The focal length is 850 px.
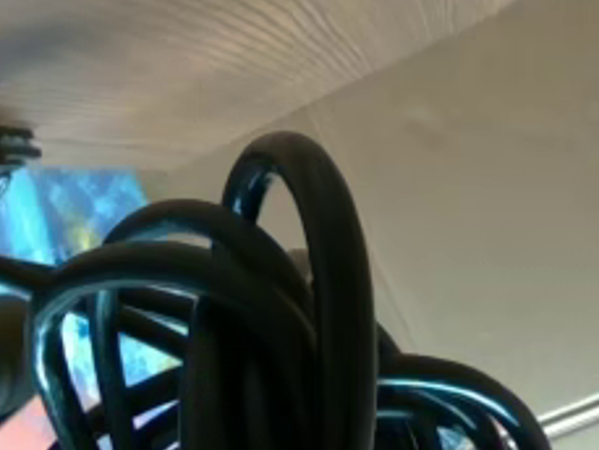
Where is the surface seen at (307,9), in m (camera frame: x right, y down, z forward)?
(0.005, -0.143, 0.583)

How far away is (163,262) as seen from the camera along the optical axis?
3.54 inches

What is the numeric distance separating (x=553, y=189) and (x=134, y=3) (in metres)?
0.581

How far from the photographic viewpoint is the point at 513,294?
0.914 m

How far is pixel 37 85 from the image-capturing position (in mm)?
496

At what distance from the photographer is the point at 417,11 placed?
0.735 metres

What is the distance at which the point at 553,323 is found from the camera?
2.976 ft

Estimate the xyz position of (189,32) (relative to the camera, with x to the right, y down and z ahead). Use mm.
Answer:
(-67, -115, 528)

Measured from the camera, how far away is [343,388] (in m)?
0.080

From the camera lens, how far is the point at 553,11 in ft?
2.927

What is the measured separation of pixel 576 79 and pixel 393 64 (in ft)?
0.620

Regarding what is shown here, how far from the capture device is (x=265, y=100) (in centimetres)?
81.8

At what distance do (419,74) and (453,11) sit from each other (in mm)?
130

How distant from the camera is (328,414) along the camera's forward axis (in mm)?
80

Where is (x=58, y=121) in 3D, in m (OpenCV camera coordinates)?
(-0.163, -0.069, 0.585)
